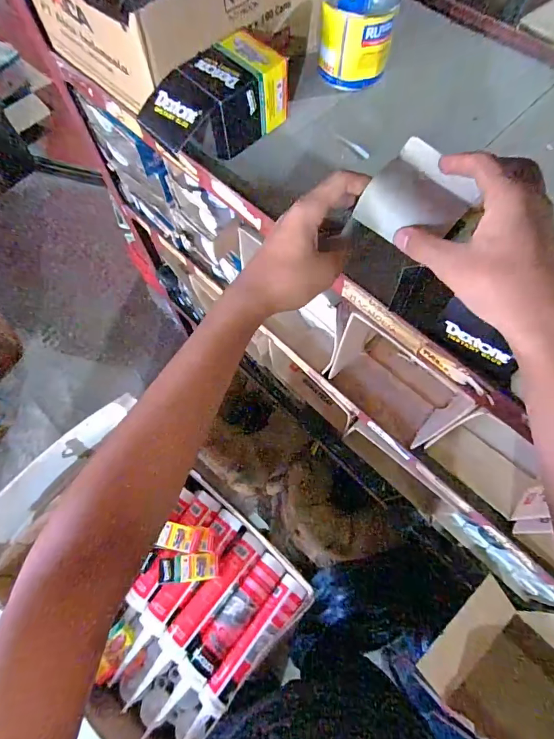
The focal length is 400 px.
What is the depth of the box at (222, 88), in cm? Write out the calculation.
Edge pixels: (160, 144), (285, 57)
Real size ≈ 18.5 cm
Size in the image = √((285 - 160)² + (144 - 57)²) = 152 px
Depth = focal length × real size / size in the image = 400 × 18.5 / 152 = 48.7 cm
